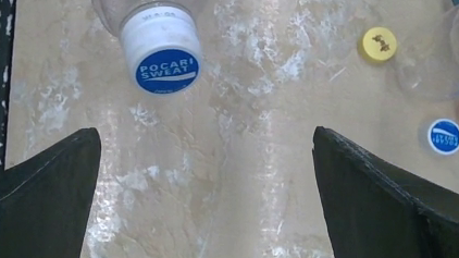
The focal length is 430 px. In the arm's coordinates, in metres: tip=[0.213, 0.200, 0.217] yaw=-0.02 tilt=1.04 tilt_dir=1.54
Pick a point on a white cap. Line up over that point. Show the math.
White cap: pixel (159, 37)
Where the gripper would land: (205, 150)
Error right in the picture ≈ -0.017 m
Error up in the picture ≈ 0.037 m
Picture right, in the arm's axes = (cos(yaw), sin(yaw)) = (cos(-0.02), sin(-0.02)) = (1.000, -0.020)
Picture up, in the arm's axes = (-sin(yaw), cos(yaw)) = (0.020, 1.000)
Move = error right × picture right + error up × picture up = -0.017 × (1.000, -0.020) + 0.037 × (0.020, 1.000) = (-0.016, 0.037) m
Target = tip + move = (0.213, 0.200) + (-0.016, 0.037) = (0.197, 0.237) m
Length of the move = √((-0.016)² + 0.037²) = 0.040 m
Lined up before the move (within 0.02 m)? 0.040 ≥ 0.02, so no
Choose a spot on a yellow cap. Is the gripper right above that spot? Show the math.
Yellow cap: pixel (379, 43)
Where the gripper would land: (205, 150)
Error right in the picture ≈ 0.145 m
Error up in the picture ≈ 0.088 m
Picture right, in the arm's axes = (cos(yaw), sin(yaw)) = (cos(-0.02), sin(-0.02)) = (1.000, -0.020)
Picture up, in the arm's axes = (-sin(yaw), cos(yaw)) = (0.020, 1.000)
Move = error right × picture right + error up × picture up = 0.145 × (1.000, -0.020) + 0.088 × (0.020, 1.000) = (0.147, 0.085) m
Target = tip + move = (0.213, 0.200) + (0.147, 0.085) = (0.360, 0.285) m
Length of the move = √(0.147² + 0.085²) = 0.170 m
Lined up (within 0.02 m)? 0.170 ≥ 0.02, so no
